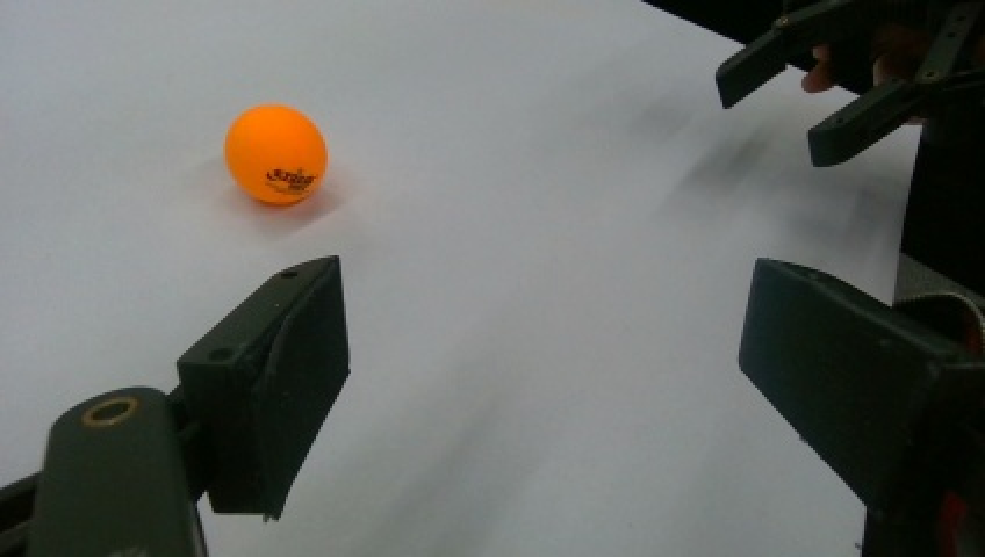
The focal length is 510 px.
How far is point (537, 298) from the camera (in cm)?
21.6
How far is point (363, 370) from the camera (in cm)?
17.9
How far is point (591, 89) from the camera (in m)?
0.348
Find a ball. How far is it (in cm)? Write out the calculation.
Position in the image: (277, 154)
Endpoints: (224, 155), (326, 155)
Apparent size = 326 − 224 = 102 px
Actual size ≈ 3.9 cm
Distance = focal length × actual size ÷ apparent size = 510 × 3.9 ÷ 102 = 19.5 cm
